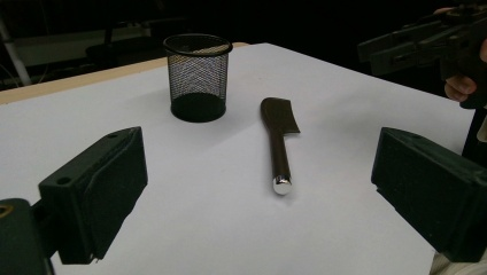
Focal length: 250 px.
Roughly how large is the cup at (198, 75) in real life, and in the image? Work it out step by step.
Real size ≈ 12.8 cm
Edge pixels: (198, 33), (198, 122)
Size in pixels = 122 − 33 = 89 px
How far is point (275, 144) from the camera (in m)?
0.303
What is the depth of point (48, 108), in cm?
34.9
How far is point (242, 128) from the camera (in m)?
0.352
